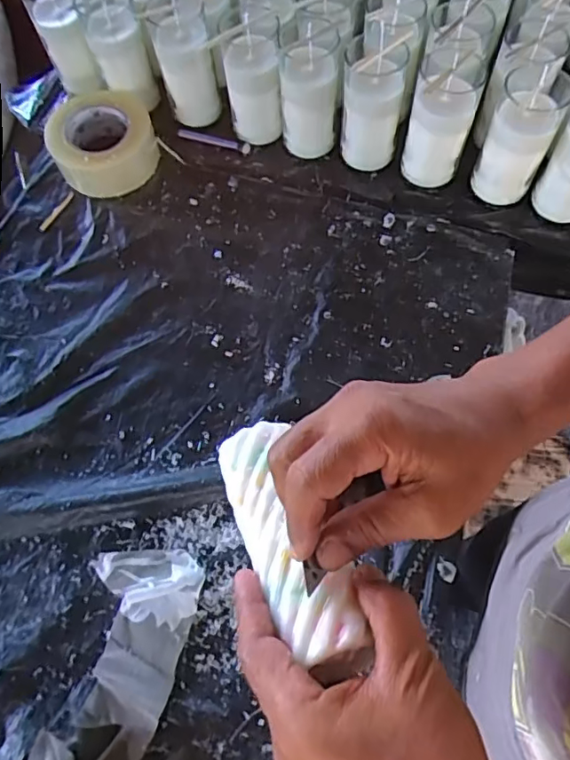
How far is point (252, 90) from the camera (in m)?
0.622
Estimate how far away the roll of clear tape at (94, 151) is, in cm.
67.3
